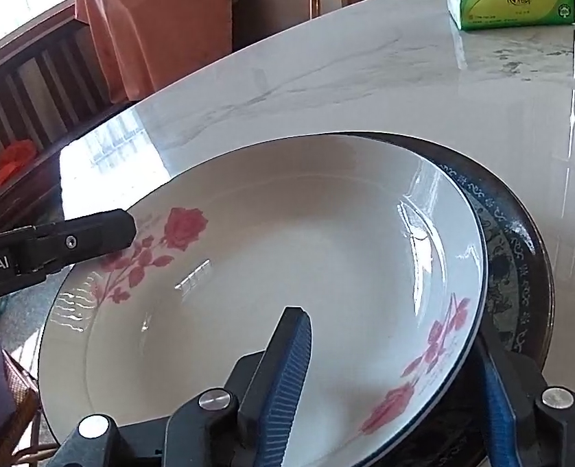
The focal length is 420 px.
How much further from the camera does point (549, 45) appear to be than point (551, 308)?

by 7.7 in

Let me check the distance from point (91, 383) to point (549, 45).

That's roughly 16.7 in.

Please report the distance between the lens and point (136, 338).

I'd estimate 6.9 in.

